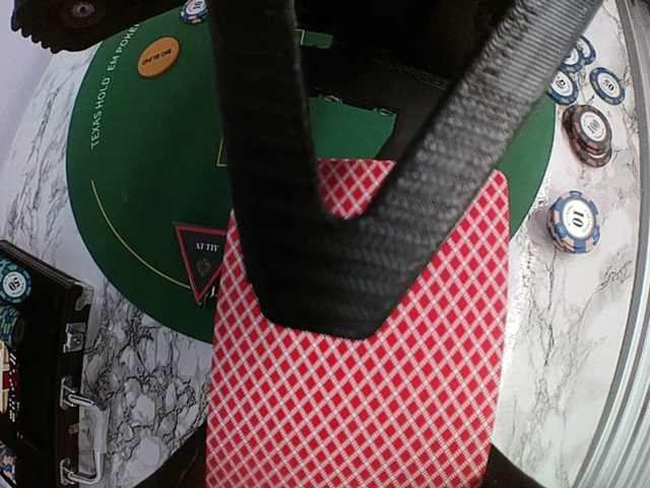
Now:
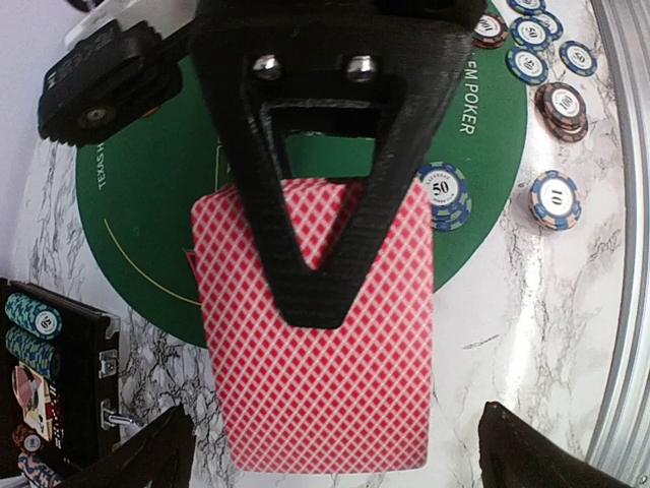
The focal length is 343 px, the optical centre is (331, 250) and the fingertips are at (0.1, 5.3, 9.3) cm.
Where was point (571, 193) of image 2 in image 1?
[592, 217]
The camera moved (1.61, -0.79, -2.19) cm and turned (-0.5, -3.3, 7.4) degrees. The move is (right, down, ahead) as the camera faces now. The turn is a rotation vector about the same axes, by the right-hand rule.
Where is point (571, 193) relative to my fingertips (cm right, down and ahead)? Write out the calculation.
In image 1: (592, 217)
Lens distortion: too large to triangulate
Depth: about 20.0 cm
Right of the camera: about 17.0 cm
Down from the camera: about -4.0 cm
Offset = (right, down, depth) - fingertips = (17.0, -4.0, 20.0) - (0.1, 5.3, 9.3) = (16.9, -9.3, 10.7) cm
If I closed now, would that point be between the fingertips? no
